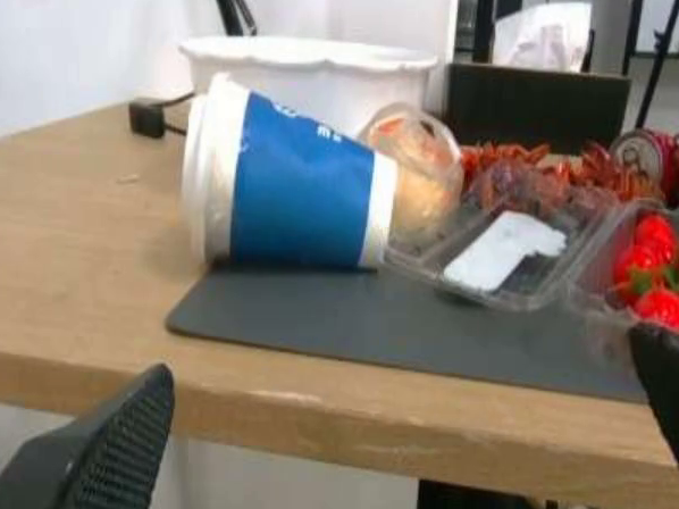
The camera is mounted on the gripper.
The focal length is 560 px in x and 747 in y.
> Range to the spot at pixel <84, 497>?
Roughly 8.4 centimeters.
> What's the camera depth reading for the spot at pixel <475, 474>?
Roughly 21.6 centimeters.
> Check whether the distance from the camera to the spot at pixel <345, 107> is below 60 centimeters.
Yep.
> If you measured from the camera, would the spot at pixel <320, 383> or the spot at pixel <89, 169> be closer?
The spot at pixel <320, 383>.
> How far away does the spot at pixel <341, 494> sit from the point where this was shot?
Roughly 99.9 centimeters.
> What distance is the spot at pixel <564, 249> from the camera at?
Roughly 34.8 centimeters.
